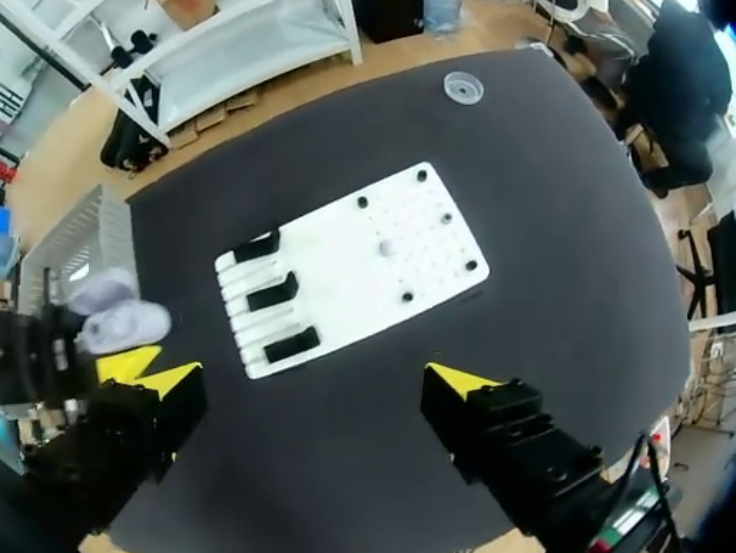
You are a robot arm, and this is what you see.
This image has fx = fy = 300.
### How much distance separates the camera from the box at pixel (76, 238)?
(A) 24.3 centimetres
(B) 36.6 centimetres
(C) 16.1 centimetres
B

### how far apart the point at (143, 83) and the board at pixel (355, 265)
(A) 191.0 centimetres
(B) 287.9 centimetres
A

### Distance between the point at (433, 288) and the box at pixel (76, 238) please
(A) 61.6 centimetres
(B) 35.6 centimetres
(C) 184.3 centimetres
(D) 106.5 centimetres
A

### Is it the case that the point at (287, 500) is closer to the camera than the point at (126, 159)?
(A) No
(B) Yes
B

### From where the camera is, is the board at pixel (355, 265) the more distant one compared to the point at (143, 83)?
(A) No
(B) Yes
A

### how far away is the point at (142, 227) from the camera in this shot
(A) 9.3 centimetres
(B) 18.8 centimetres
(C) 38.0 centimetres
C

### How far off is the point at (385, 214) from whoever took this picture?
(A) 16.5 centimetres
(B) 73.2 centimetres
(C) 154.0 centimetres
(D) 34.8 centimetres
D

